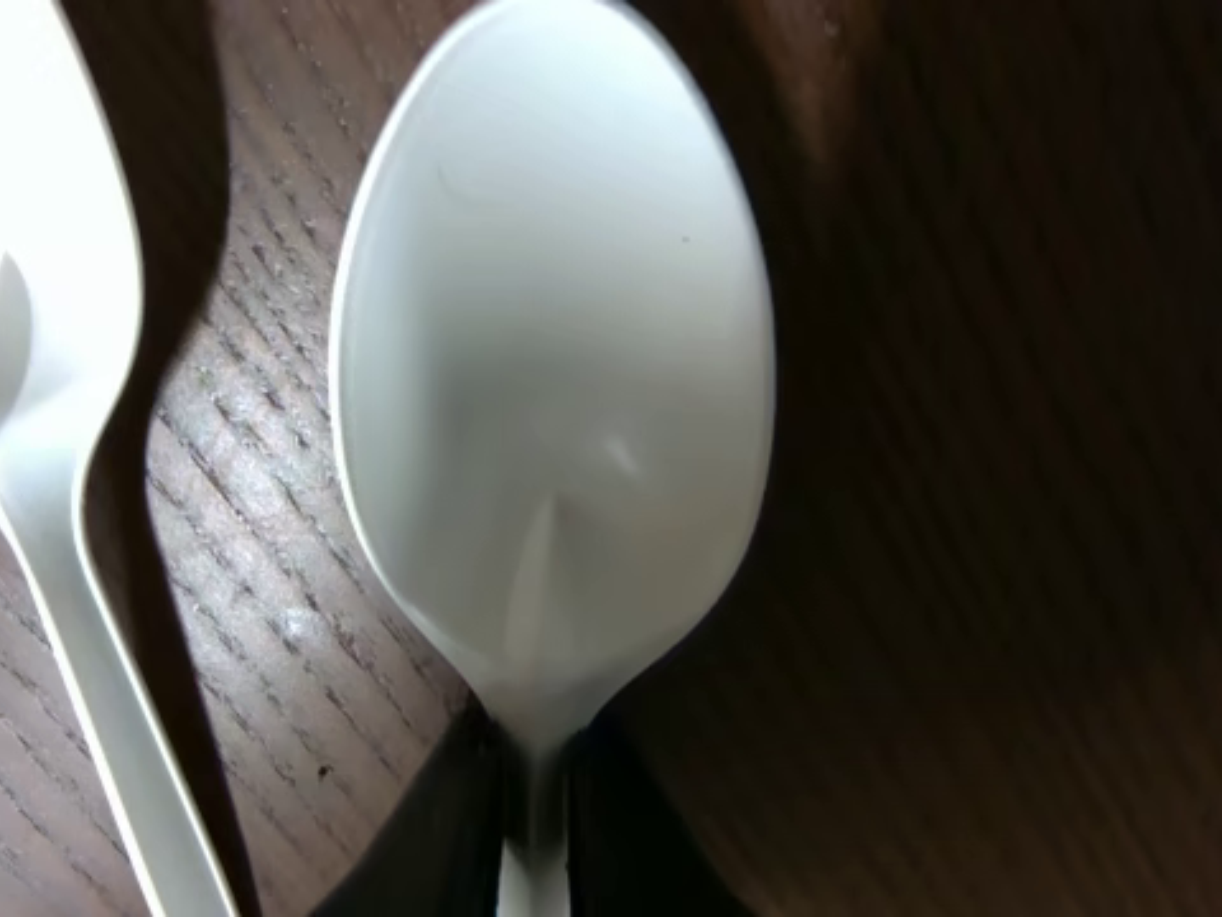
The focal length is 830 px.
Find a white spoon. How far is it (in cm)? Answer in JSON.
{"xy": [556, 322], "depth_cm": 7.5}
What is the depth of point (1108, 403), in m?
0.078
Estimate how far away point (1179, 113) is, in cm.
6.9
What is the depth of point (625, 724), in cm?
9.5
